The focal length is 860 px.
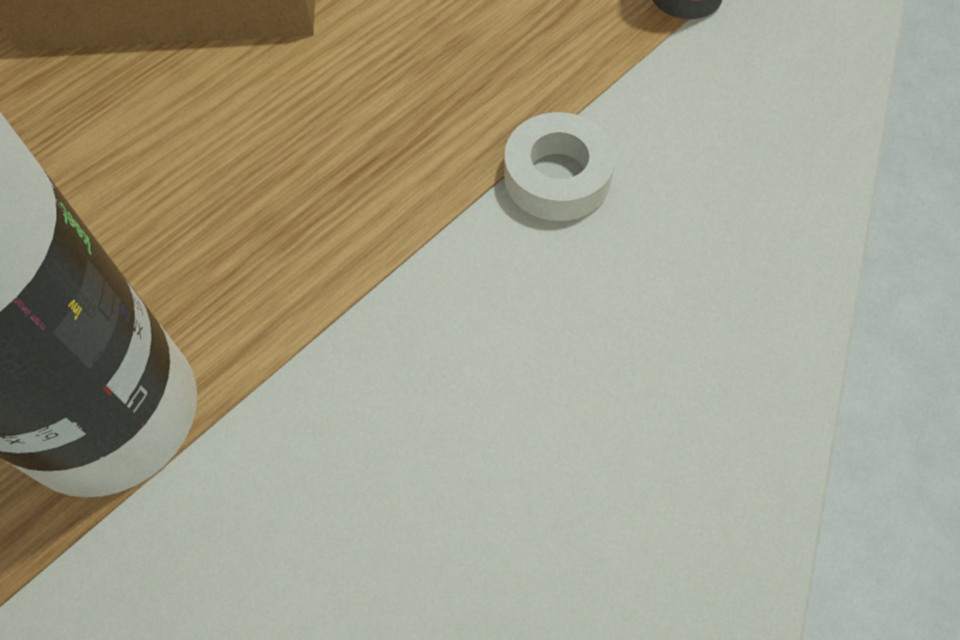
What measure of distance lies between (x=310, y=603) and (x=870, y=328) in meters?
1.167

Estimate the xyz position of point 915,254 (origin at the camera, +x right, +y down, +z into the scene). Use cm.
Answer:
(70.3, -10.6, 138.3)

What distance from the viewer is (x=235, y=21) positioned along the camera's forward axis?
20.44 inches

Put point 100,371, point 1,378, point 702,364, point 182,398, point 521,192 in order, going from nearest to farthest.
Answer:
point 1,378 → point 100,371 → point 182,398 → point 702,364 → point 521,192

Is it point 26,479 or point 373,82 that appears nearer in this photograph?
point 26,479

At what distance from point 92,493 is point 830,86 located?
462 mm

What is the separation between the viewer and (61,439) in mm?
340

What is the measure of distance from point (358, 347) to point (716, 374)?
0.594ft

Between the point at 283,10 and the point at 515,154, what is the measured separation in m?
0.174

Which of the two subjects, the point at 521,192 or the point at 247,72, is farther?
the point at 247,72

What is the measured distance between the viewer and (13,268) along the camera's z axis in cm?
26.6

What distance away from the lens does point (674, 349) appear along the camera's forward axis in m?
0.435

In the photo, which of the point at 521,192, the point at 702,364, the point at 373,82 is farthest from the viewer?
the point at 373,82

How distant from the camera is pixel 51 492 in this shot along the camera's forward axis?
401 millimetres

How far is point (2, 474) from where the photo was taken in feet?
1.331

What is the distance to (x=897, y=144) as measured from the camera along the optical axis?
148.5cm

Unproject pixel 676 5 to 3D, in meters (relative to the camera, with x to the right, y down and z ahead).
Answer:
(0.121, -0.194, 0.530)

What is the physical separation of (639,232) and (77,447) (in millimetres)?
295

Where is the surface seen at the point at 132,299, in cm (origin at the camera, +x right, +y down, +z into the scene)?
(-14.2, -0.8, 35.1)

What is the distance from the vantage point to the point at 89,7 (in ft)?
1.651

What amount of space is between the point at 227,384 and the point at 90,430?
0.285 feet

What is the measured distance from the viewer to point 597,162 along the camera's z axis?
0.462 meters

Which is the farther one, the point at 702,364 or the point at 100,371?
the point at 702,364
